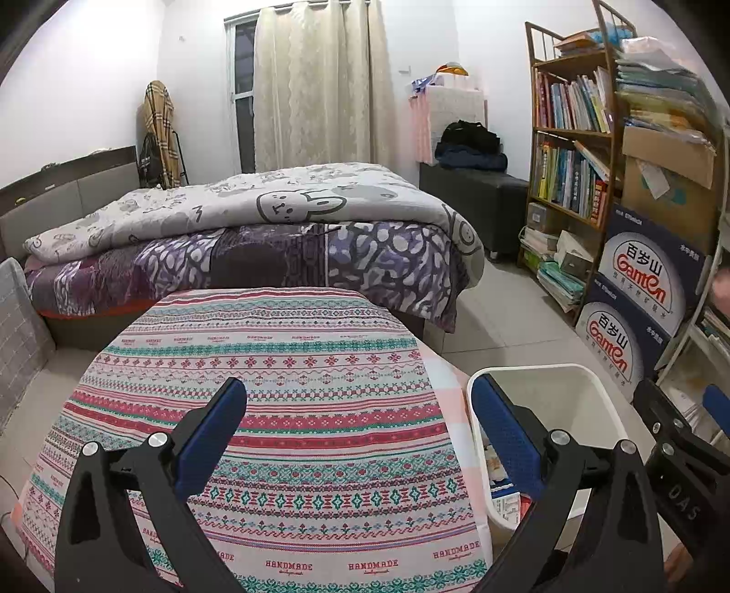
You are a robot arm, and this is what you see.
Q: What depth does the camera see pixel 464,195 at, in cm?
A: Looks like 143cm.
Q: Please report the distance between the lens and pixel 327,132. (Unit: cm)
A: Somewhere near 218cm.
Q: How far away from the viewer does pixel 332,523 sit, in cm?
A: The camera is 19cm from pixel 332,523.
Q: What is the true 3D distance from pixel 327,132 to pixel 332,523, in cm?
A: 264cm or so.
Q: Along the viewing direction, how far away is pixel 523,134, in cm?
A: It's about 129cm away.
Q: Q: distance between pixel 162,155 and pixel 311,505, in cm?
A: Roughly 278cm.
